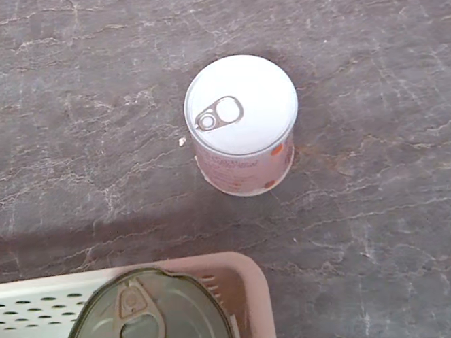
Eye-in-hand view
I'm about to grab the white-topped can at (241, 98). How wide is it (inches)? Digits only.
2.7
